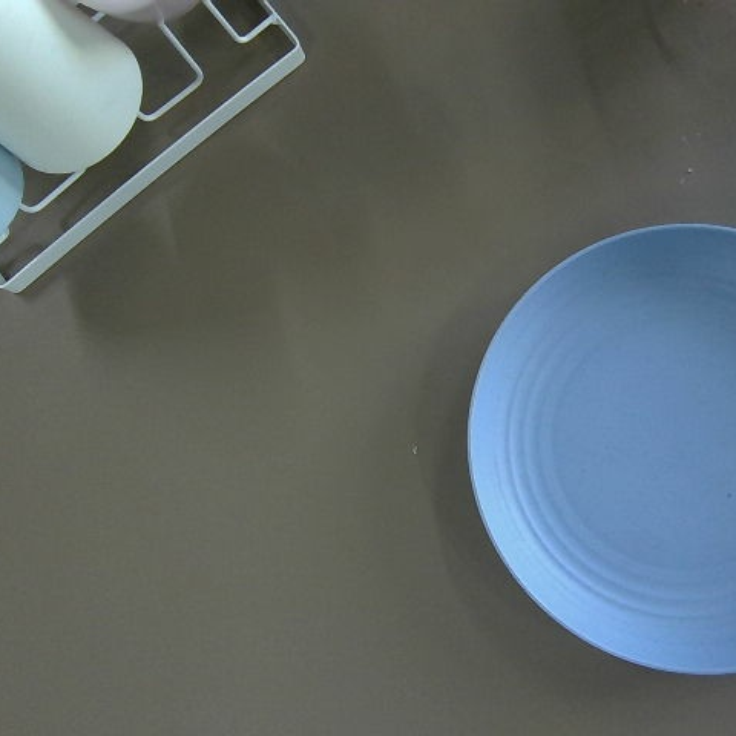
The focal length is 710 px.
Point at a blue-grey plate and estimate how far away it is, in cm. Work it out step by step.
Position in the image: (695, 445)
Edges: (695, 226), (695, 672)
Size in pixels = 672 − 226 = 446 px
Physical size ≈ 22.5 cm
Distance from the camera = focal length × physical size / size in pixels = 710 × 22.5 / 446 = 35.8 cm
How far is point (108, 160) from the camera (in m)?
0.429
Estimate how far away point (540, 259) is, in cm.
40.5
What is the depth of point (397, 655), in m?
0.382
